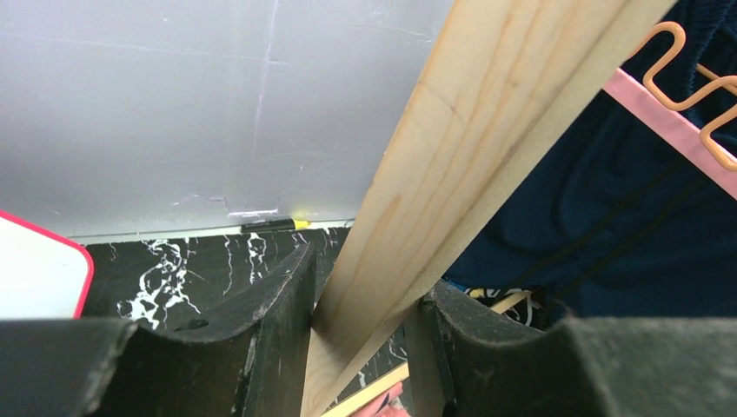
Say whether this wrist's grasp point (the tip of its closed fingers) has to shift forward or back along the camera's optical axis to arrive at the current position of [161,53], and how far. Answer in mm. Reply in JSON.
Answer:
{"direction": "forward", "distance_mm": 184}

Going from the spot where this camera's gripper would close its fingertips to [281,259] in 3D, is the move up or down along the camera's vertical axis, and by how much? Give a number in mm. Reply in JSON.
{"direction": "down", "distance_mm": 46}

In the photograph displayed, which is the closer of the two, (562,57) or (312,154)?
(562,57)

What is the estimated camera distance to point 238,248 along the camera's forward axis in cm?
49.7

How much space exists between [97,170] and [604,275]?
0.57 meters

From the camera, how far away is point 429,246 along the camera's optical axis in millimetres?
80

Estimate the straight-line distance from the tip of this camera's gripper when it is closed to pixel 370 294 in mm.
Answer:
48

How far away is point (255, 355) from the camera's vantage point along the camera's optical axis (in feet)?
0.22

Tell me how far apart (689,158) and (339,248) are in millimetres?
400

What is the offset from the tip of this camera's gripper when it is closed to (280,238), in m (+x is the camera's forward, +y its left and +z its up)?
(0.377, 0.111, -0.019)

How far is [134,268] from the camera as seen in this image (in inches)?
17.19

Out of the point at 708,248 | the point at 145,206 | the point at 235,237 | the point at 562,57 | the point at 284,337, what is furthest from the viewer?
the point at 235,237

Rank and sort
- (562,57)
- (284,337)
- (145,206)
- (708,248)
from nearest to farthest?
(562,57)
(284,337)
(708,248)
(145,206)

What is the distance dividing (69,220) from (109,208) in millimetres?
45

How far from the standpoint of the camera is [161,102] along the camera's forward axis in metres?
0.37

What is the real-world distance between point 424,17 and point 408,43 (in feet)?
0.10

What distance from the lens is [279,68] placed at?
0.38 m

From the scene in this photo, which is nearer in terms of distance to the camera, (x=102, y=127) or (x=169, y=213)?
(x=102, y=127)

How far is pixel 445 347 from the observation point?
0.07m

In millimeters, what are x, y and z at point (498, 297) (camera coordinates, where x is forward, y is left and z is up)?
(548, -200, -125)

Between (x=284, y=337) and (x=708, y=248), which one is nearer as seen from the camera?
(x=284, y=337)

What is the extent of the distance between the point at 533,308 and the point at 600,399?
55.9cm

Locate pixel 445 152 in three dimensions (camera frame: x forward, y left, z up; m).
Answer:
(0.069, -0.015, 0.011)

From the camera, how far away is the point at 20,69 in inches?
12.04

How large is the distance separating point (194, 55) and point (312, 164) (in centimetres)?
19.8

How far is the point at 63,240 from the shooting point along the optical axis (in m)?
0.36

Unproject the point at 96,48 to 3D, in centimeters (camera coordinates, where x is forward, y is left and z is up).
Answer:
(31.3, 22.4, 13.8)
